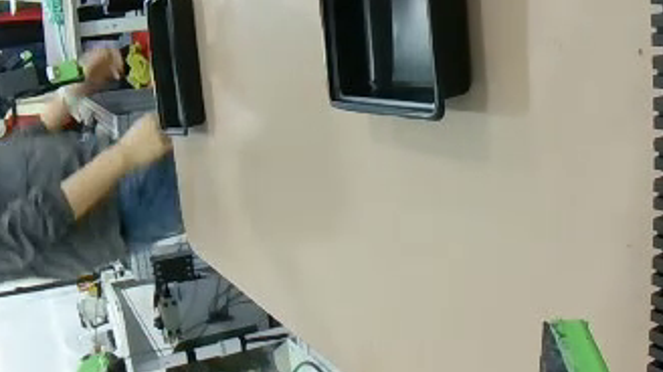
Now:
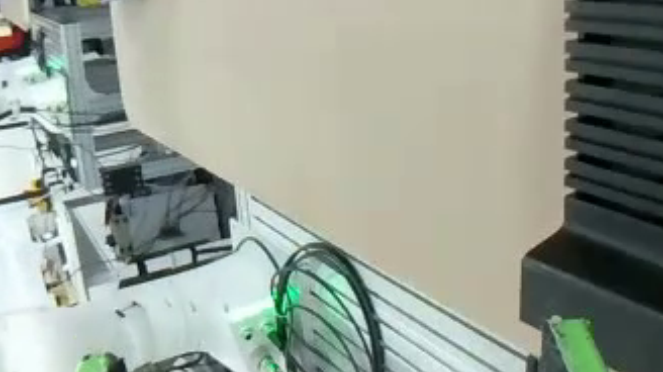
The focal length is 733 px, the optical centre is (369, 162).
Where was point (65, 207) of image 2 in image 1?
[114, 290]
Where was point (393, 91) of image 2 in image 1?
[471, 310]
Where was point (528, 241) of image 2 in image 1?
out of view
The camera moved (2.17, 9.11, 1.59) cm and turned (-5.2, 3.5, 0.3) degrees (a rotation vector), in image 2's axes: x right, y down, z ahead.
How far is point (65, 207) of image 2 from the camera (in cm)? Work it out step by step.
Match in image 1: (114, 290)
Lens distortion: too large to triangulate
Estimated depth ≈ 249.1 cm
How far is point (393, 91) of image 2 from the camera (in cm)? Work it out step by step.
Match in image 1: (471, 310)
Lens distortion: small
Corrected for the turn = (471, 310) rotated by (5.2, -3.5, -0.3) degrees = (425, 241)
Parallax in y = 241 - 91 = 150 px
Pixels from centre = 241 - 162 = 79 px
Depth = (focal length · move down - pixels from centre · move ahead) / parallax = (733 · 9.11 - 79 · 1.59) / 150 = (6677.63 - 125.61) / 150 = 6552.02 / 150 = 43.7 cm
